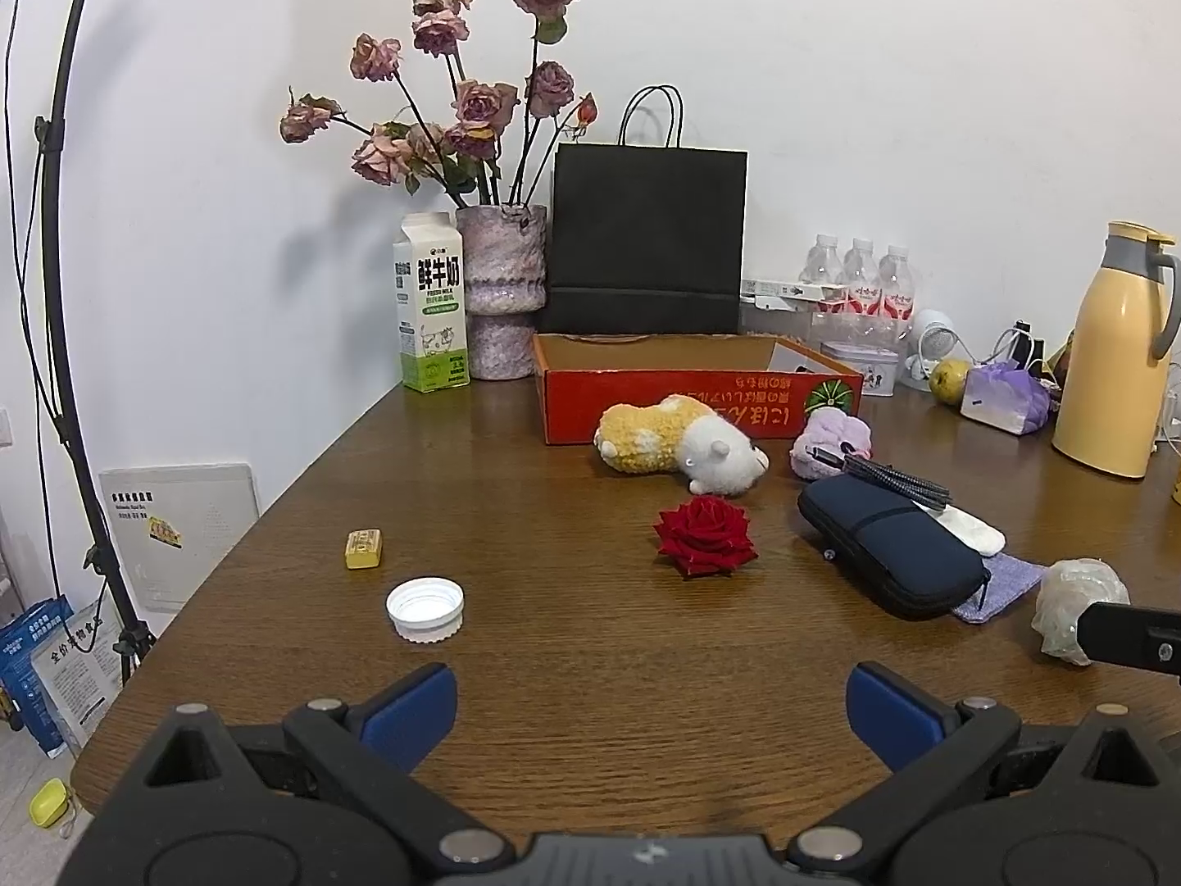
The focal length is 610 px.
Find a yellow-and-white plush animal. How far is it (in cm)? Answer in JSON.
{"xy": [676, 434], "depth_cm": 48.8}
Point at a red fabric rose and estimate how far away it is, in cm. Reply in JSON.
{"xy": [703, 534], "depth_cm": 35.8}
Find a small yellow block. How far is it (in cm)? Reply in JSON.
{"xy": [366, 542], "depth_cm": 36.0}
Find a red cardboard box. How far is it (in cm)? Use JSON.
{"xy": [762, 383], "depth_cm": 57.9}
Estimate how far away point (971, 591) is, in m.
0.324
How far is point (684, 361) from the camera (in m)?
0.783
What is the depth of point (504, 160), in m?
0.767
